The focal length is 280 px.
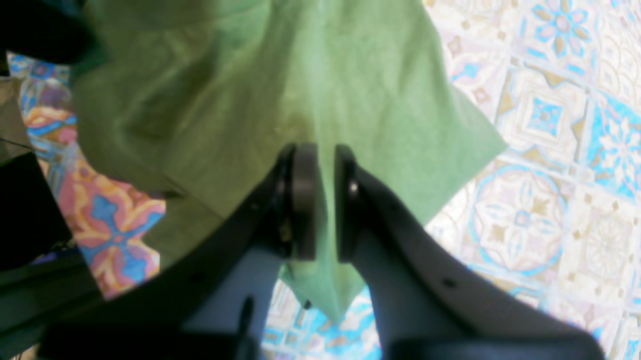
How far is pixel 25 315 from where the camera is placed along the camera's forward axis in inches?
7.81

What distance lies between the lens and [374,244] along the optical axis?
82 mm

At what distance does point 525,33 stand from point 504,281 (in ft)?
0.662

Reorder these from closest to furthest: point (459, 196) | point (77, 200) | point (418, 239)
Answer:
point (418, 239) < point (77, 200) < point (459, 196)

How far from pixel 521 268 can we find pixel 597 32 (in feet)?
0.719

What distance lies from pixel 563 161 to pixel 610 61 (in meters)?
0.107

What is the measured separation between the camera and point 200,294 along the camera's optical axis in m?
0.051

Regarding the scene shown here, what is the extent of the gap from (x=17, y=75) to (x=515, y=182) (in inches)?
14.09

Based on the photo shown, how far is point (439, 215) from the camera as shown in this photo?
0.206 m

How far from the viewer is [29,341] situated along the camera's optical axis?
0.654ft

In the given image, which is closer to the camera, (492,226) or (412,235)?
(412,235)

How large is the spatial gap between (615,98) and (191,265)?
0.351m

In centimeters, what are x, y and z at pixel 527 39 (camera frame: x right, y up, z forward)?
(17.2, 11.7, 22.5)

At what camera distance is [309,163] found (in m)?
0.097

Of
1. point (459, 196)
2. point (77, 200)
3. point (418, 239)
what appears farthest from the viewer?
point (459, 196)

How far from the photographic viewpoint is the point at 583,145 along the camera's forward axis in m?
0.229

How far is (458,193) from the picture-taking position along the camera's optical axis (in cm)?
20.9

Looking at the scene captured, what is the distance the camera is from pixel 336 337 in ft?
0.611

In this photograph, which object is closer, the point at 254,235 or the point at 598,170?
the point at 254,235

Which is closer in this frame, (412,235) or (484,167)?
(412,235)

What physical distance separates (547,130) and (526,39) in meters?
0.077

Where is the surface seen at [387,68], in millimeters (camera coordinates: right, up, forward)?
(45, 75, 183)

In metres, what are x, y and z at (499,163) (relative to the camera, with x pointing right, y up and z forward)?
(0.142, 0.014, 0.217)
